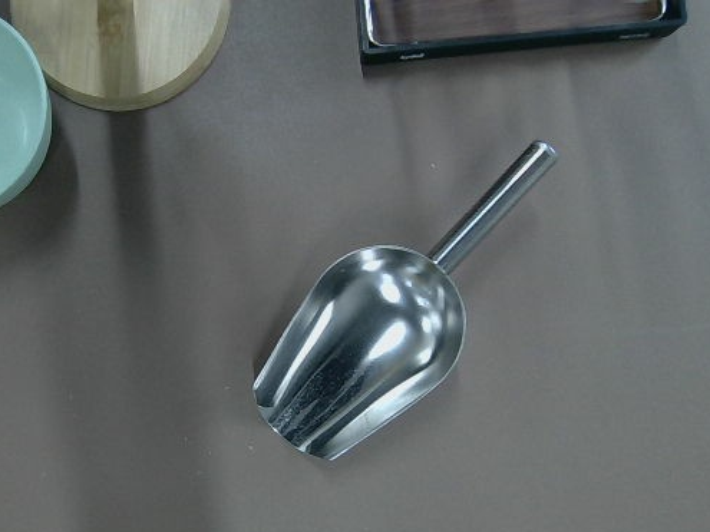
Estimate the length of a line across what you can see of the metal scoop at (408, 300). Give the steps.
Physical size ≈ 23.5 cm
Opposite edges: (277, 432), (556, 153)
Apparent size = √((556 − 277)² + (432 − 153)²) = 395 px
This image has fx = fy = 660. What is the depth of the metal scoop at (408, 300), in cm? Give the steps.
Distance = focal length × physical size ÷ apparent size = 660 × 23.5 ÷ 395 = 39.3 cm
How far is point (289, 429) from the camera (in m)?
0.426
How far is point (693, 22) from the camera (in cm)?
43.7
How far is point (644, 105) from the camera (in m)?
0.436
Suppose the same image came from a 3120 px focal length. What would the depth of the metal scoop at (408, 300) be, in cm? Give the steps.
Distance = focal length × physical size ÷ apparent size = 3120 × 23.5 ÷ 395 = 185.6 cm
